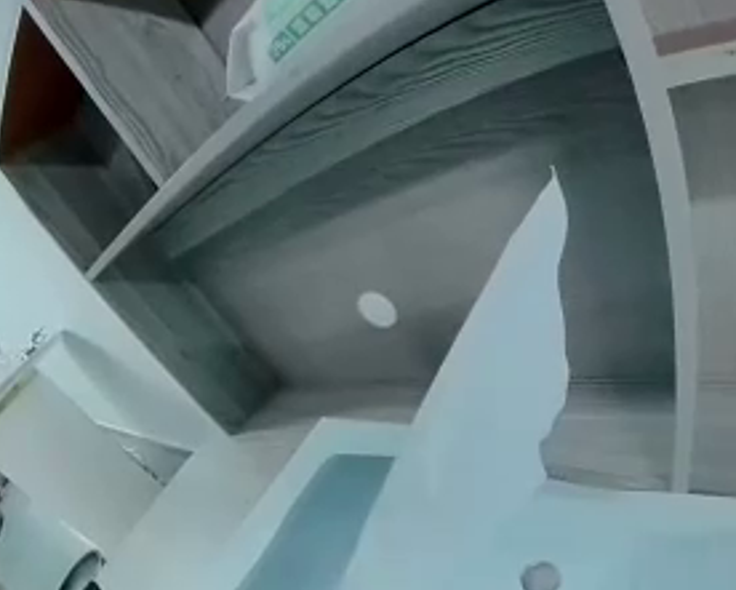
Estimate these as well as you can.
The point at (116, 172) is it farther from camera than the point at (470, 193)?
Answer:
Yes
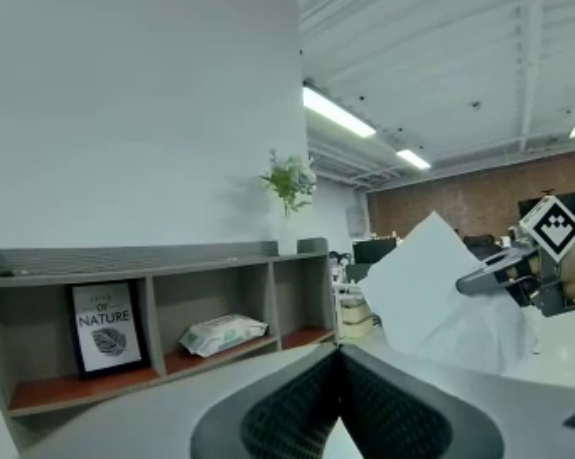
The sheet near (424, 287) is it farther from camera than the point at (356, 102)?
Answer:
No
